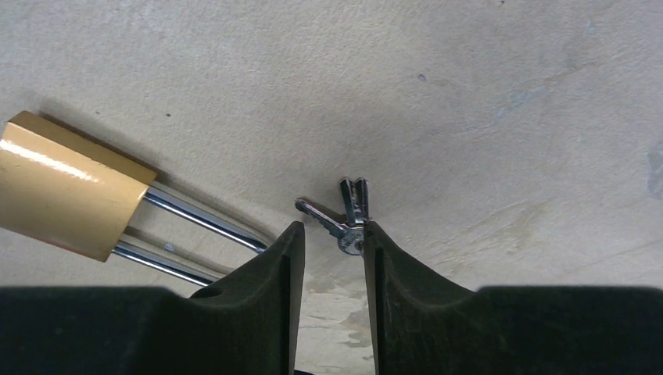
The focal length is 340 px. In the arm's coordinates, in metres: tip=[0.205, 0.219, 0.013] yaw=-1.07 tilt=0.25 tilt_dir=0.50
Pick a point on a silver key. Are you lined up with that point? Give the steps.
Silver key: pixel (344, 226)
Spot straight below the gripper: (334, 223)
Offset right in the image ≈ 0.005 m
Offset up in the image ≈ -0.002 m
Image right, in the arm's axes = (cos(yaw), sin(yaw)) = (cos(-1.07), sin(-1.07)) = (0.480, -0.877)
Image up, in the arm's axes = (-sin(yaw), cos(yaw)) = (0.877, 0.480)
Move = offset right * image right + offset up * image up = 0.005 * (0.480, -0.877) + (-0.002) * (0.877, 0.480) = (0.001, -0.005) m
Target = tip + move = (0.205, 0.219) + (0.001, -0.005) = (0.206, 0.214) m
Distance to move = sqrt(0.001^2 + (-0.005)^2) = 0.005 m
Lined up (within 0.02 m)? 0.005 < 0.02, so yes
